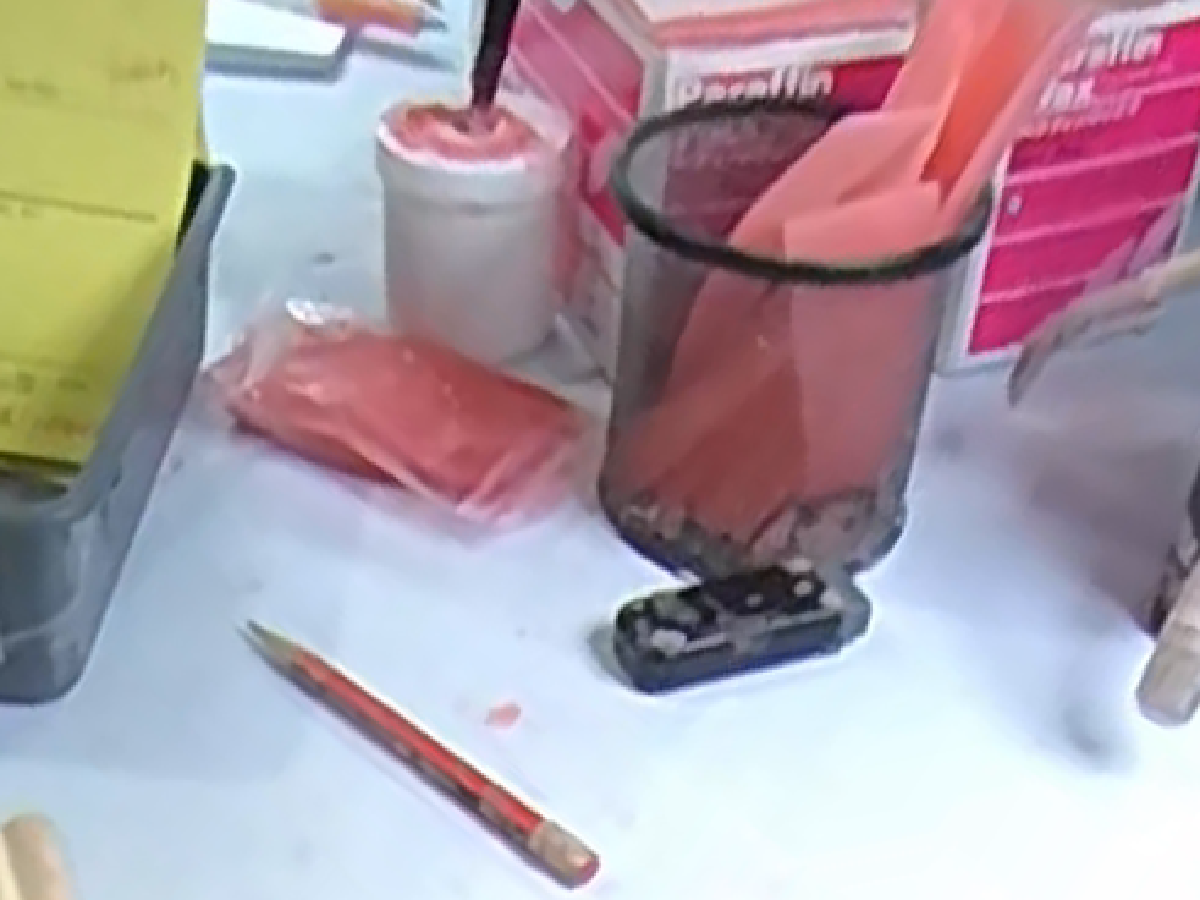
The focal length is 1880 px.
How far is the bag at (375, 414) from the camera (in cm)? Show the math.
Edges: (229, 351), (570, 483)
True size across the line of sight ≈ 10.2 cm
Size in the image = √((570 − 229)² + (483 − 351)²) = 366 px
Distance from the camera = focal length × true size ÷ size in the image = 1880 × 10.2 ÷ 366 = 52.4 cm
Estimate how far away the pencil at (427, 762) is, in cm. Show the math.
Edges: (253, 622), (594, 879)
True size across the line of sight ≈ 9.7 cm
Size in the image = √((594 − 253)² + (879 − 622)²) = 427 px
Distance from the camera = focal length × true size ÷ size in the image = 1880 × 9.7 ÷ 427 = 42.7 cm
